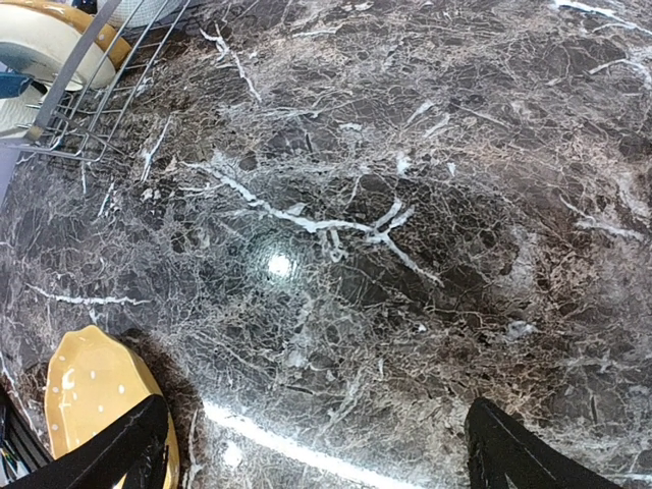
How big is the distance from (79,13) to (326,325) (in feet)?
1.195

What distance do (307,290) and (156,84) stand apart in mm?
298

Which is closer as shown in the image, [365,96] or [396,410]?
[396,410]

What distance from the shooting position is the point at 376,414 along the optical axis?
0.180m

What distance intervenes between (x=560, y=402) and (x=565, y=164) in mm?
138

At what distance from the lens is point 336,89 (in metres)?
0.241

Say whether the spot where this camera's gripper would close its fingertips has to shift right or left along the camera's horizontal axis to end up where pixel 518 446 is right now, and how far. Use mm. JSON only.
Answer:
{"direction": "right", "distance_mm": 47}

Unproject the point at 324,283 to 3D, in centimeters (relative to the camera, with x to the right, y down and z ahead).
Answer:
(0.5, 2.3, 21.0)

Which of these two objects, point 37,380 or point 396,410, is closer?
point 396,410

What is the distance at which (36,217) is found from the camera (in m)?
0.388

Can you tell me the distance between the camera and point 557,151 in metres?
0.174

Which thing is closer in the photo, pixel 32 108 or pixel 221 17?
pixel 221 17

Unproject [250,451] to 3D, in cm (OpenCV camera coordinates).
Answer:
(-4.4, 13.6, 20.0)

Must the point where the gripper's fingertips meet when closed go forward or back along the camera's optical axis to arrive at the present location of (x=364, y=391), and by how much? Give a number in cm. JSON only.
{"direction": "forward", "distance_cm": 9.2}

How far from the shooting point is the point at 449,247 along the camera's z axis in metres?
0.188

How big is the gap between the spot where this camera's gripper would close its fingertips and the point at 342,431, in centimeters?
10.8

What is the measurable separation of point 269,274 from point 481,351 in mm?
138

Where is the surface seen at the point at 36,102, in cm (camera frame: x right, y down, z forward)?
(-42.5, -21.6, 37.9)

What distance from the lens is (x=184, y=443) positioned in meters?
0.219

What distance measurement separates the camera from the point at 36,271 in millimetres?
356

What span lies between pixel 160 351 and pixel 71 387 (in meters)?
0.135

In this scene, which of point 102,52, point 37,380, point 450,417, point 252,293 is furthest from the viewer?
point 37,380

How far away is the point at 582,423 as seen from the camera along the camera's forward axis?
0.135 meters

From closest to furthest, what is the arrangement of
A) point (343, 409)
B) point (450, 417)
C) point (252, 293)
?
point (450, 417)
point (343, 409)
point (252, 293)

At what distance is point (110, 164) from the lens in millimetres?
330

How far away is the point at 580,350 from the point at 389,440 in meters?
0.118

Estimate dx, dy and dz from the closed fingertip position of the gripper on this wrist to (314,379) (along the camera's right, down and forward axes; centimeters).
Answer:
(-0.2, 2.8, 10.4)
